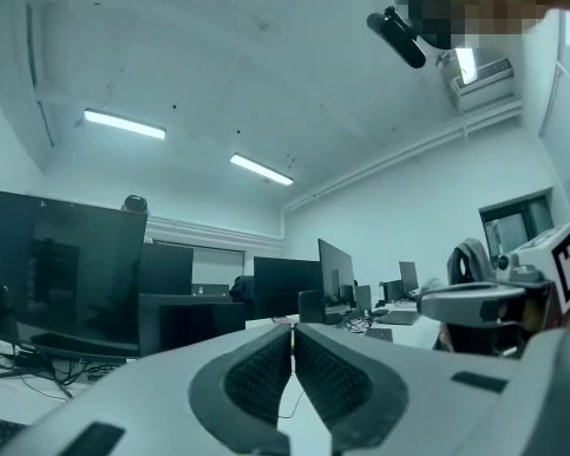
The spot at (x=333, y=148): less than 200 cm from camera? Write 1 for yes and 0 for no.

0

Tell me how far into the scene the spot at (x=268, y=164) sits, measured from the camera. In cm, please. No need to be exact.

approx. 345 cm

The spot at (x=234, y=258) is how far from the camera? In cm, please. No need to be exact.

approx. 390 cm

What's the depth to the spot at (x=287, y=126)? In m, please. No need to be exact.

approx. 2.66 m

